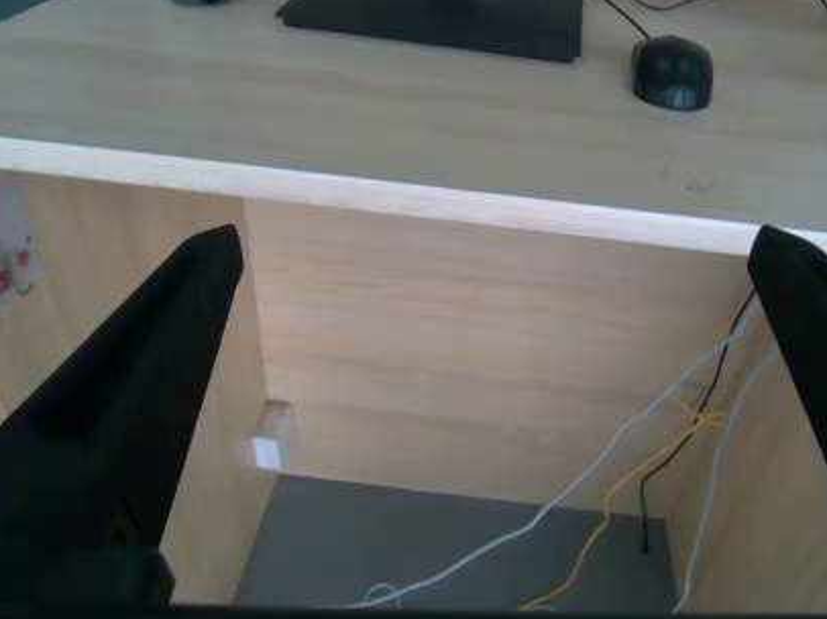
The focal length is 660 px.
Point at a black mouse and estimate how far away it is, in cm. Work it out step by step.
Pixel: (671, 60)
Endpoints: (634, 74), (711, 74)
Size in the image = 711 - 634 = 77 px
True size: about 4.9 cm
Distance = focal length * true size / size in the image = 660 * 4.9 / 77 = 42.0 cm
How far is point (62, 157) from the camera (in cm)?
31.8
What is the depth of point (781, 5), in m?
0.655
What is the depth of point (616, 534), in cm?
115.9
